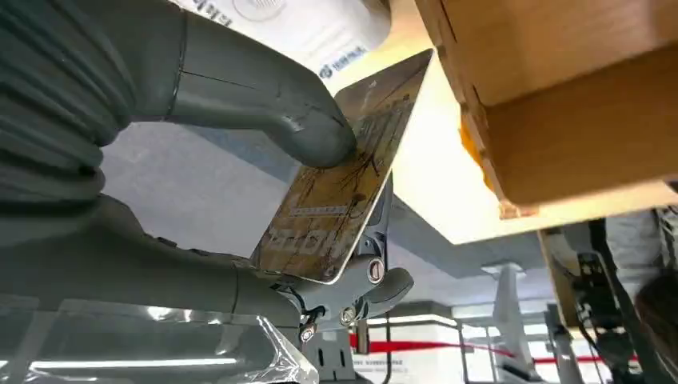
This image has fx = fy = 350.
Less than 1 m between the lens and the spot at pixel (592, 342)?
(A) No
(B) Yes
A
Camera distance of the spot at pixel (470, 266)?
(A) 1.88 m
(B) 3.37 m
B
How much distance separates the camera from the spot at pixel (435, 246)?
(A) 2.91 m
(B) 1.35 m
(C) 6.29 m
A
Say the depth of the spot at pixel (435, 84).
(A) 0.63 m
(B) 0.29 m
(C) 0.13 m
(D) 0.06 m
B
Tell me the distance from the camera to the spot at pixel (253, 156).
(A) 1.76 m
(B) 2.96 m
A
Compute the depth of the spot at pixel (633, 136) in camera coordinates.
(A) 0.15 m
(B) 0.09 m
A
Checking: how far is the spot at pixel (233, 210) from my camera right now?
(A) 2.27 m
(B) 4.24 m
A
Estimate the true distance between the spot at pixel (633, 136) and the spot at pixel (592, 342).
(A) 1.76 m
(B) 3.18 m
A
